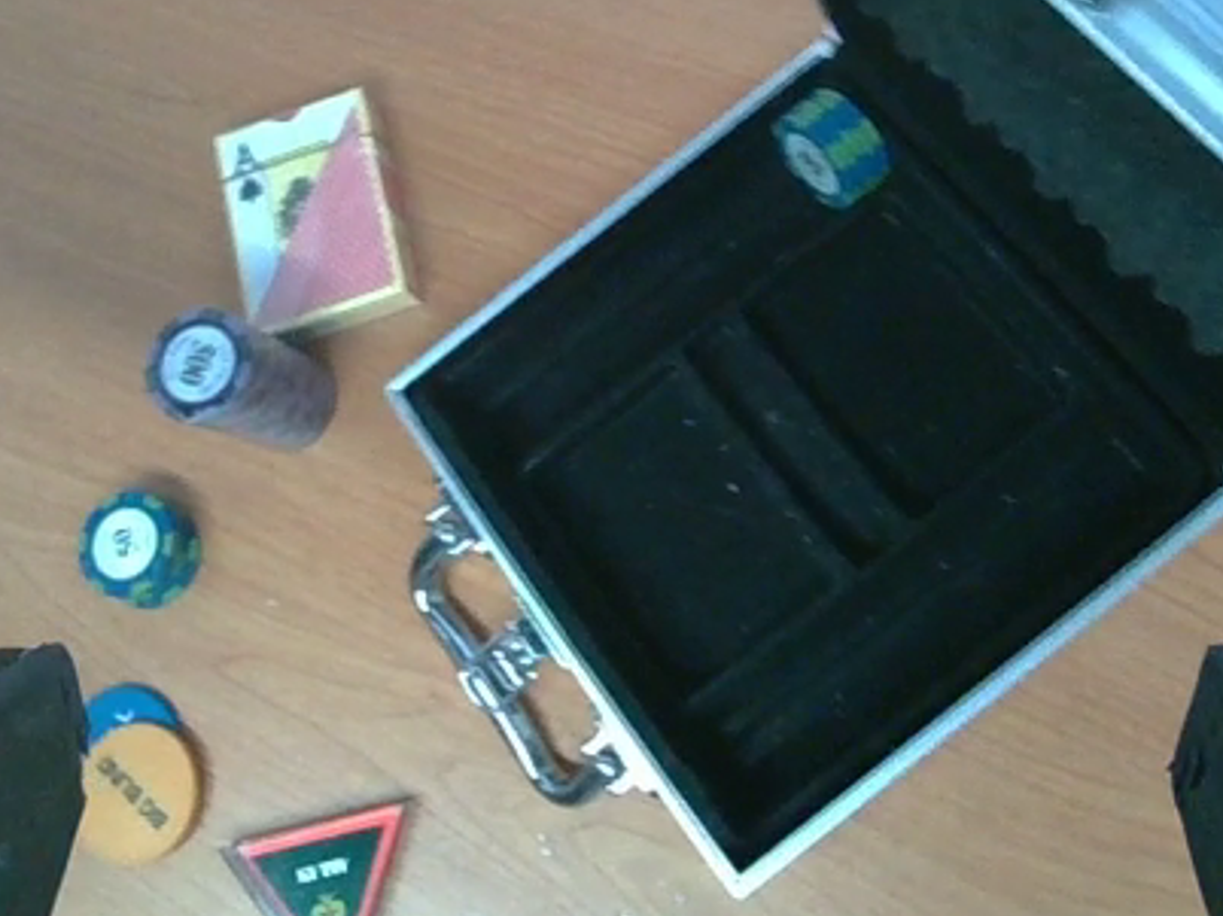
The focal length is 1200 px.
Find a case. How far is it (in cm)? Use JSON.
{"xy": [801, 467], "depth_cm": 41.5}
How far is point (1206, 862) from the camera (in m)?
0.091
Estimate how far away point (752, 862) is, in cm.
36.2
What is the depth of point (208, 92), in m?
0.520
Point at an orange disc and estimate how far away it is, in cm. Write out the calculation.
Position in the image: (138, 777)
Edge pixels: (134, 861), (147, 721)
Apparent size = sqrt((147 - 134)^2 + (861 - 721)^2) = 141 px
Physical size: about 4.8 cm
Distance = focal length * physical size / apparent size = 1200 * 4.8 / 141 = 40.9 cm
